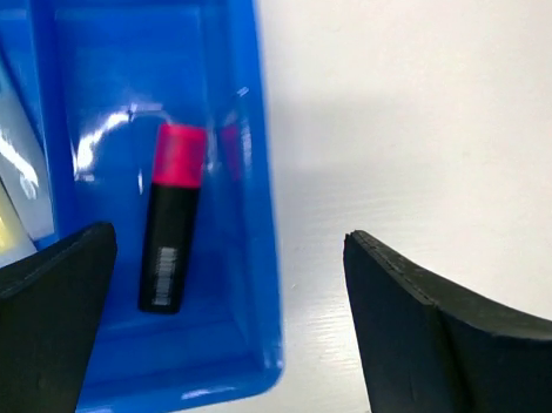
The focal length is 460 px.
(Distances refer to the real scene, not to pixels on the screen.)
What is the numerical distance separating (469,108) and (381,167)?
7.5 centimetres

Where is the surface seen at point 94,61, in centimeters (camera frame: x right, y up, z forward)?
(-9.9, 7.9, 24.2)

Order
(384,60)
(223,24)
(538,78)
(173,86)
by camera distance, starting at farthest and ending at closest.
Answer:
(538,78)
(384,60)
(173,86)
(223,24)

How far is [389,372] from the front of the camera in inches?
4.17

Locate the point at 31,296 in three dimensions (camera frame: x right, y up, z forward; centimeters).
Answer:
(-5.0, -1.8, 9.2)

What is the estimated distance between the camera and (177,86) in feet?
0.843

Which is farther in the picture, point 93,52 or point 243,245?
point 93,52

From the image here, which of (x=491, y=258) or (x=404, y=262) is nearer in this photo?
(x=404, y=262)

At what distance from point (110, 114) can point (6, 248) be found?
88mm

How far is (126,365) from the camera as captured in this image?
21.9cm

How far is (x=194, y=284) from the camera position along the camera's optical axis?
272mm

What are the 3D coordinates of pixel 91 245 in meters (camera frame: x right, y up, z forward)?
(-0.052, -0.011, 0.127)

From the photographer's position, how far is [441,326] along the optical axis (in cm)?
7.8

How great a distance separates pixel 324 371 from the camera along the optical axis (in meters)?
0.305

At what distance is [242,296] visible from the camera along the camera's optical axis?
0.225 m

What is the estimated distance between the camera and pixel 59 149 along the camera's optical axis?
225 millimetres

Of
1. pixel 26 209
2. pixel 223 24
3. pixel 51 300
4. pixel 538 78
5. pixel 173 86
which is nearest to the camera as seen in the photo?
pixel 51 300

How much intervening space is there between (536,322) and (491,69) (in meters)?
0.279

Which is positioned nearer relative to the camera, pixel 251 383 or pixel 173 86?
pixel 251 383

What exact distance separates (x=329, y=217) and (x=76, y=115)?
0.161 meters

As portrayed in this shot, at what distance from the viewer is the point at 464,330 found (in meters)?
0.071

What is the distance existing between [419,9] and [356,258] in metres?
0.223
